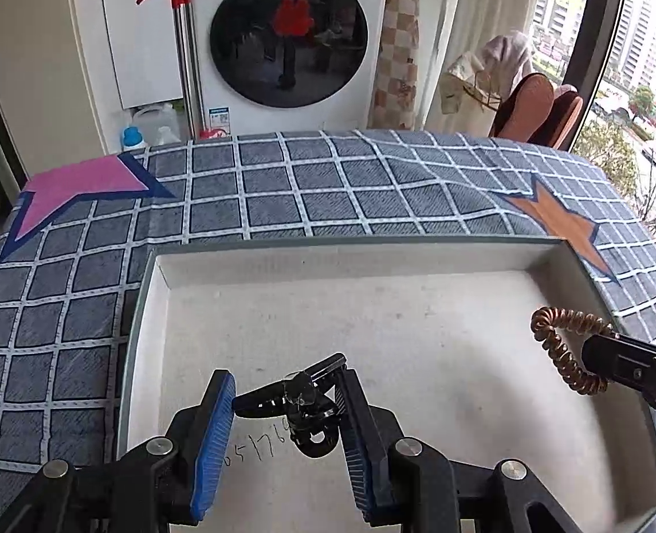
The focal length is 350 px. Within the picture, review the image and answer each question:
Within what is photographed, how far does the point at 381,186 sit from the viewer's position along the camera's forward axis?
0.960 feet

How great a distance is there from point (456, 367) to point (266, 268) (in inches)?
4.87

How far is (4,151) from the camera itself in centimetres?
59.9

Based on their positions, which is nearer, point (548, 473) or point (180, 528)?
point (180, 528)

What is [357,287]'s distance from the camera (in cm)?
21.5

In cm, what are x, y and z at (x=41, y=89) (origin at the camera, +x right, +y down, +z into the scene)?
(-64.7, -43.9, 54.5)

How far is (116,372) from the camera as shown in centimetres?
16.0

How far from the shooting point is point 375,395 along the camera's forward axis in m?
0.170

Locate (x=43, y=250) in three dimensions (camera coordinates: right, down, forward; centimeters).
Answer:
(-22.2, -1.7, 21.2)

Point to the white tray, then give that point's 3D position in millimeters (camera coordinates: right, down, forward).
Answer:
(396, 258), at (42, -5, 214)

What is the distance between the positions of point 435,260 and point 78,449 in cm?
23.6

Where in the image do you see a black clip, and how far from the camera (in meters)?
(299, 404), 0.106 meters

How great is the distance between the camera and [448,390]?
0.578ft

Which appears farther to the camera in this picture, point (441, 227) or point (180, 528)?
point (441, 227)

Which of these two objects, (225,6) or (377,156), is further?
(225,6)

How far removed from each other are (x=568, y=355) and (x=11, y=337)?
327 millimetres

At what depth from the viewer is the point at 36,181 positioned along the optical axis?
265mm

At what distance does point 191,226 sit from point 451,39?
1.126 metres

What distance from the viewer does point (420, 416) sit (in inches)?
6.49
